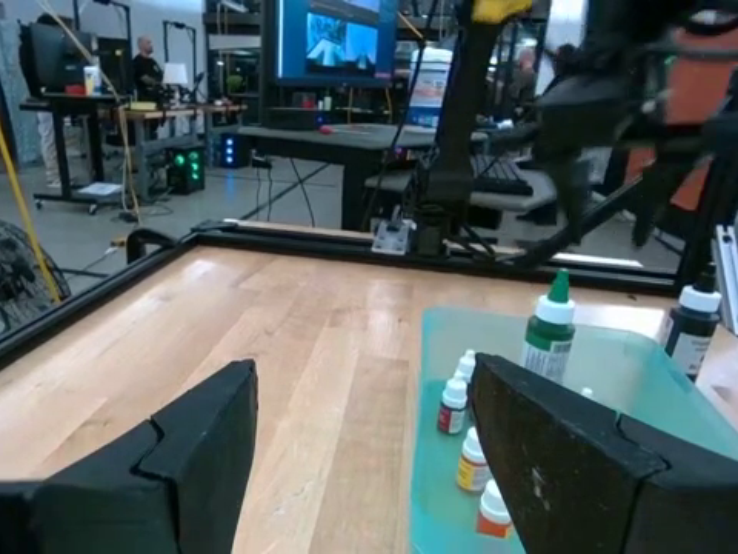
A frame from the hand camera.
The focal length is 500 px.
Question: how far till the fingertips are even with the taller green-tipped bottle seen at 551,327
[inches] Leave out the unit.
Answer: 9.7

Question: How far left or right should I steer the arm to line up with the taller green-tipped bottle seen at 551,327? [inches]
Answer: right: 6.6

